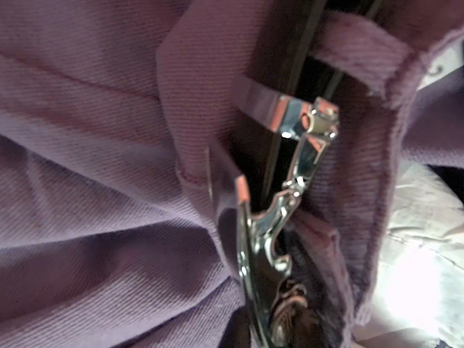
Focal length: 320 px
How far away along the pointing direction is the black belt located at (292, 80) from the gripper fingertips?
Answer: 1.0 cm
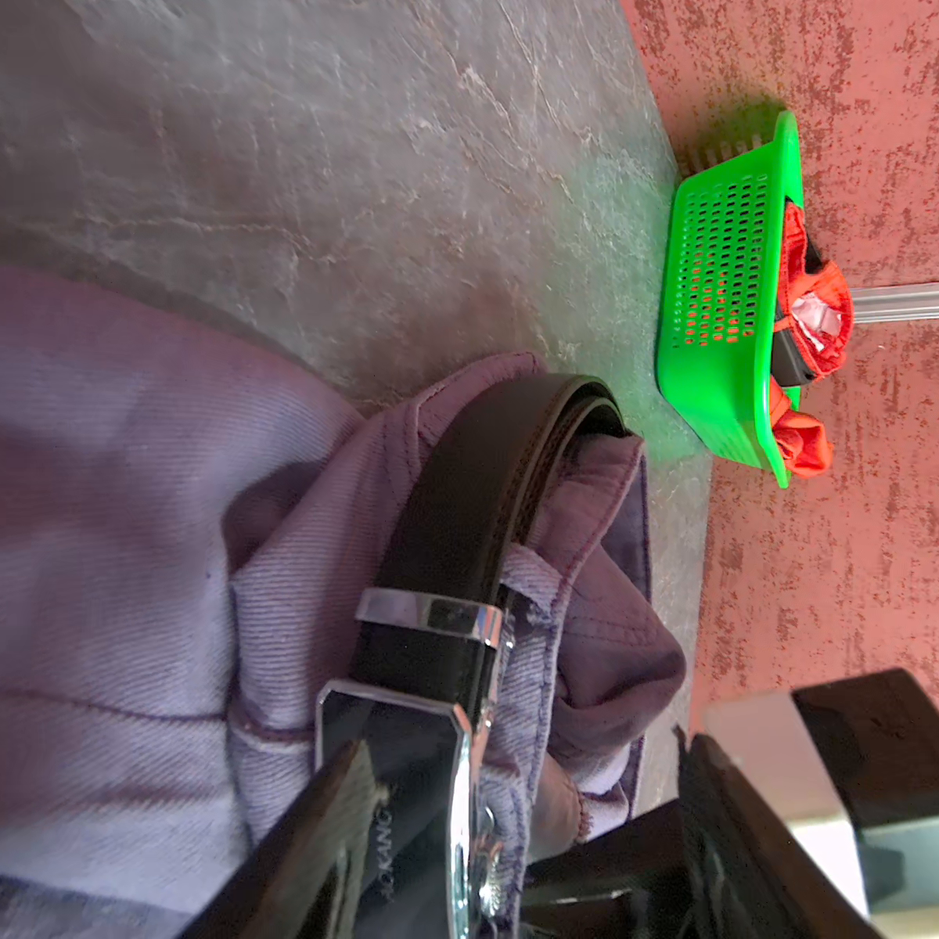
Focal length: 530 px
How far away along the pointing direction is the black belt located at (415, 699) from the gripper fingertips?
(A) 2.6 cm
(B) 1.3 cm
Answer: A
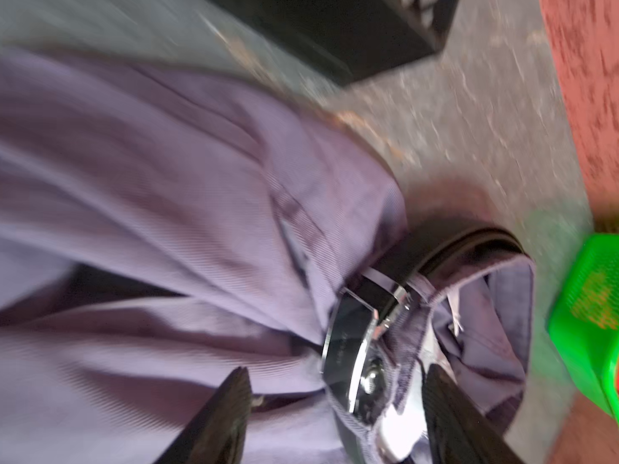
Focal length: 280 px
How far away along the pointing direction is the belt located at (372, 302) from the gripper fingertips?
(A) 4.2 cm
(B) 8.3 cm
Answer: B
